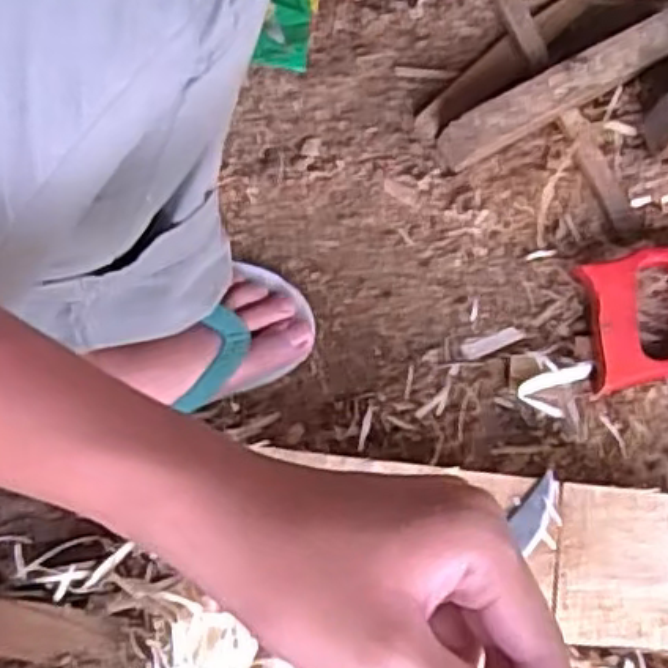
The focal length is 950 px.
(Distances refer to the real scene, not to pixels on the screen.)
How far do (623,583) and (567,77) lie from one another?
0.340 meters

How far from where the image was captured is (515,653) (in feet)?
0.971

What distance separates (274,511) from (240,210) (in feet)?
1.423

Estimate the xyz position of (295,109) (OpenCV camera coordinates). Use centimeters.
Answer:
(-2.9, -16.9, 71.1)

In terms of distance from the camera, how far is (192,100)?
1.234ft

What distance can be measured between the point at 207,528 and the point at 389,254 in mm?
434

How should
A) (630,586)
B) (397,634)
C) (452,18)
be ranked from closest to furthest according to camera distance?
(397,634) < (630,586) < (452,18)

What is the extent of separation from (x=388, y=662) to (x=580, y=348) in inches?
16.57

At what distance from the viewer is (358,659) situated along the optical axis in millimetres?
273

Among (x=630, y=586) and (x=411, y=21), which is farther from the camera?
(x=411, y=21)

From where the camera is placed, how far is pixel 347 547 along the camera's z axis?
0.927 ft

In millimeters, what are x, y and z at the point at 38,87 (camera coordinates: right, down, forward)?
(-99, -82, 317)

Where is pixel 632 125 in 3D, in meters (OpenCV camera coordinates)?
(0.222, -0.155, 0.696)

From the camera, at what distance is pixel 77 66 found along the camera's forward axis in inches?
12.47

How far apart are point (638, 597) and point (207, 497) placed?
0.380 meters

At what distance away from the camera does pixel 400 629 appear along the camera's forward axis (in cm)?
27.7

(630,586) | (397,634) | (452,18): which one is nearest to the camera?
(397,634)

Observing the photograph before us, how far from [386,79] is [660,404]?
1.020ft

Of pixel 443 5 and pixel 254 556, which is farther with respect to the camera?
pixel 443 5

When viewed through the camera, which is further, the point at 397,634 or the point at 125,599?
the point at 125,599

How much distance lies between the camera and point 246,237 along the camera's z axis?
2.280 ft

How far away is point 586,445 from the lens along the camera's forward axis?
25.14 inches

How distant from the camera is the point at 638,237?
67.6 cm
